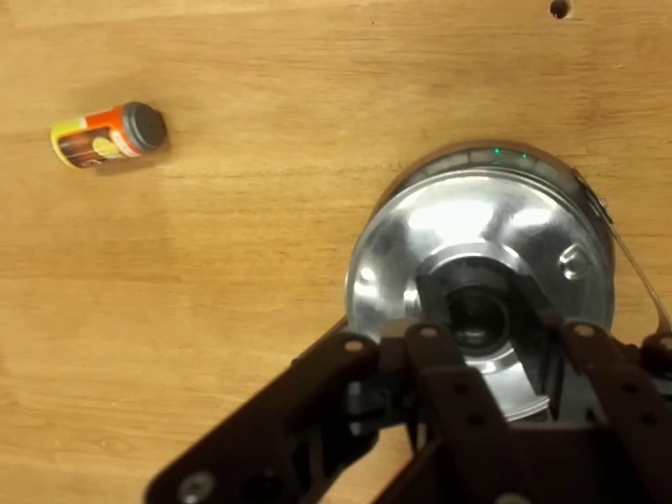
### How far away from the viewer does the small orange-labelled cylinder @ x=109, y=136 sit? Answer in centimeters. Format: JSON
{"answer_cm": 28.0}

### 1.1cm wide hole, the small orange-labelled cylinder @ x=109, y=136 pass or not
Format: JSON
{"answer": false}

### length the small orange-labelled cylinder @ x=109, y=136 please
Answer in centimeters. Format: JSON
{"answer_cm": 6.1}

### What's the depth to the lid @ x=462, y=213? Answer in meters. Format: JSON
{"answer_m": 0.180}

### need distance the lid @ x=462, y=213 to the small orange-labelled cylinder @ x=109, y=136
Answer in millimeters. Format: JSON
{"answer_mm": 211}

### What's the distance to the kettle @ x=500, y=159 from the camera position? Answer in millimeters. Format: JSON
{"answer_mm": 184}

